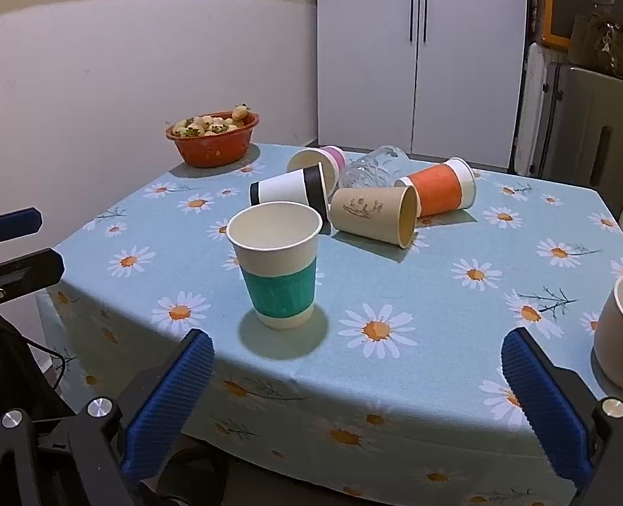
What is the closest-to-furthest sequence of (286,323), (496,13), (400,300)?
(286,323)
(400,300)
(496,13)

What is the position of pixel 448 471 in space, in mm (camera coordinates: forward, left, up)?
(258, -114, -195)

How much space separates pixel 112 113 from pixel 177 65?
271 mm

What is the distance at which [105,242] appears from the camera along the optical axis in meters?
0.447

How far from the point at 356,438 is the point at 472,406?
0.337 ft

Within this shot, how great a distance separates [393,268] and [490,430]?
20.0cm

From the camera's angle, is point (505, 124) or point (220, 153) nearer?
point (220, 153)

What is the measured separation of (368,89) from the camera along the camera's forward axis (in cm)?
162.6

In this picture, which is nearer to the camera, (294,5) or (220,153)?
(220,153)

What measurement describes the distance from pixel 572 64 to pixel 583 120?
0.218m

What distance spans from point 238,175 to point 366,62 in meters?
1.288

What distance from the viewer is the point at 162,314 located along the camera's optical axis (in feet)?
1.077

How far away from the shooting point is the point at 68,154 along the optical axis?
2.159 ft

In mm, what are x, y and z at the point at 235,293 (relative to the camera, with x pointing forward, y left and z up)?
(353, 76, -40)

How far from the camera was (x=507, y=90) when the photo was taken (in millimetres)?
1348

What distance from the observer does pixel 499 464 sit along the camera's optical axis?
0.225m

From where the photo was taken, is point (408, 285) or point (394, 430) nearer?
point (394, 430)

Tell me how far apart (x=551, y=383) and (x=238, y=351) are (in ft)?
0.831

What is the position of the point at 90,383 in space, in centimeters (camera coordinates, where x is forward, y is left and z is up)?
(47.0, 35.8, -20.9)

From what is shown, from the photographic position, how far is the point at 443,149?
5.382 feet

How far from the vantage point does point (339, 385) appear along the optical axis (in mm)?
256

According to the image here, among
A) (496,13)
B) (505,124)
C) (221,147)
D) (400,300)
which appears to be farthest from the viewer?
(505,124)

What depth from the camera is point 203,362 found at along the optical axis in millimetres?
106
